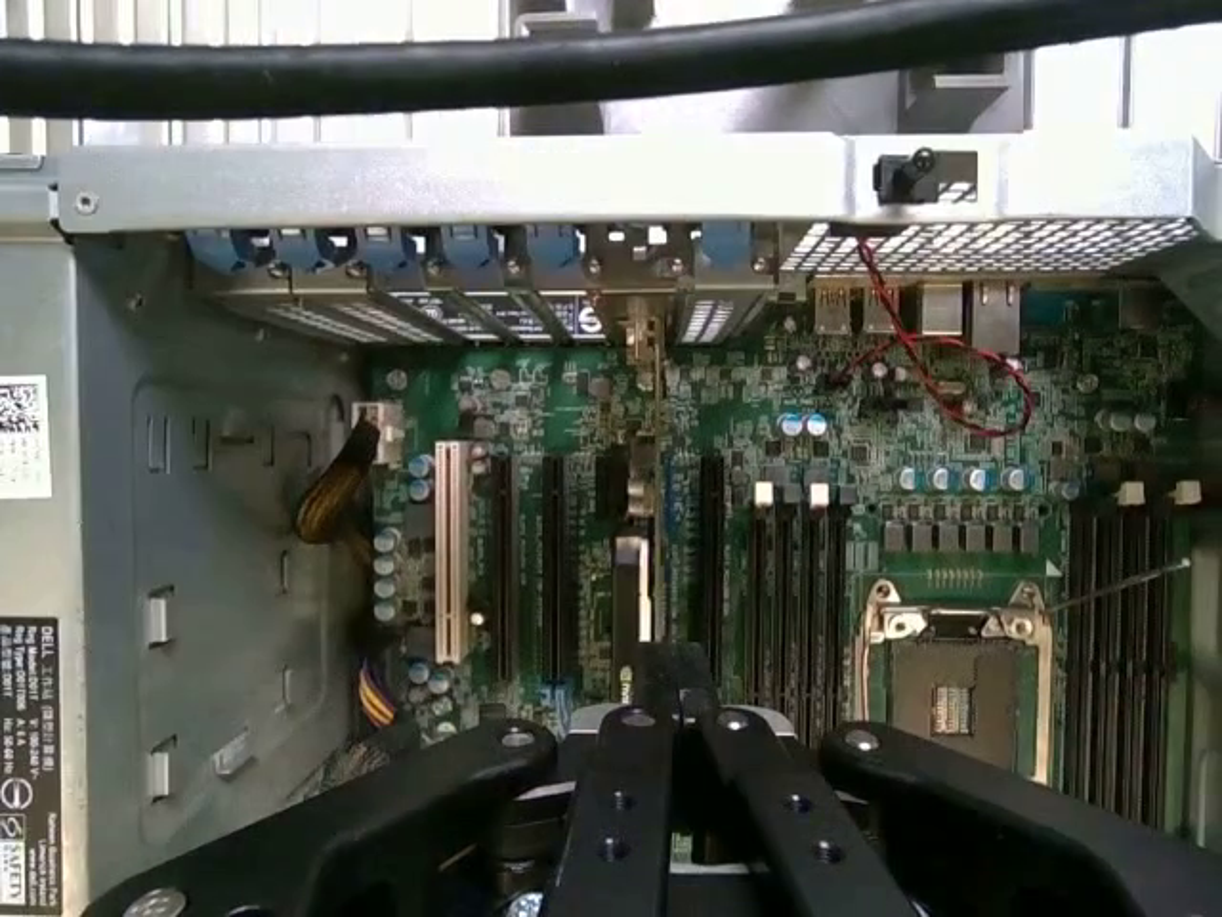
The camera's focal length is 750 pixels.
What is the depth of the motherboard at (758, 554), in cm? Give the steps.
Real size ≈ 31.6 cm
Edges: (375, 554), (1182, 554)
Size in pixels = 1182 - 375 = 807 px
Depth = focal length * real size / size in pixels = 750 * 31.6 / 807 = 29.4 cm
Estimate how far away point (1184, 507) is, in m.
0.280
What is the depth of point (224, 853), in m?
0.079
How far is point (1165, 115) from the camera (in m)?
0.305
